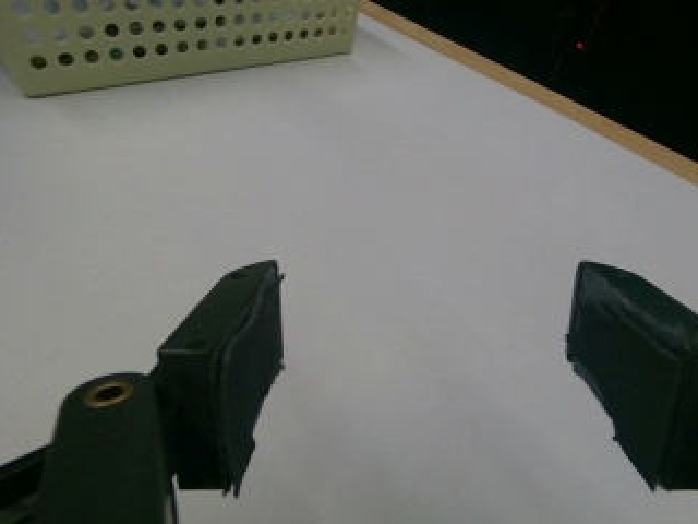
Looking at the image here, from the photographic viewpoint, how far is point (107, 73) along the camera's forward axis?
1.083 feet

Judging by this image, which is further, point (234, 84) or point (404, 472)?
point (234, 84)

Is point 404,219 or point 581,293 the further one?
point 404,219

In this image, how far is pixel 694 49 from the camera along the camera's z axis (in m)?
1.41

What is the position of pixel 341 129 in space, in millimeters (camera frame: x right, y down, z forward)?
(-5, -93, 337)

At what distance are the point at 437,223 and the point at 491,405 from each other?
115 mm

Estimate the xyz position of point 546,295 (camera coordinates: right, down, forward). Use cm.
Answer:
(10.3, 1.8, 23.9)

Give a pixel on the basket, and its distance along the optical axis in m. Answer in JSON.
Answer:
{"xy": [164, 44], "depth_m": 0.343}

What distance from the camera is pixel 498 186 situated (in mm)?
310

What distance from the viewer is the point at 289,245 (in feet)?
0.80

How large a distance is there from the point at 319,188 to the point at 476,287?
108 mm

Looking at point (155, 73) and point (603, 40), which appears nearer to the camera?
point (155, 73)

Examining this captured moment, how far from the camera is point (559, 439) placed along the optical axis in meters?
0.18

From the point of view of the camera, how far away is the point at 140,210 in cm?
24.8

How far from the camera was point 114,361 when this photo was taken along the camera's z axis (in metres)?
0.18

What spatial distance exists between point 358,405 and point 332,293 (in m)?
0.06

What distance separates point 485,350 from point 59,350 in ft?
0.56

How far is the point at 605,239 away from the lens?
282 mm
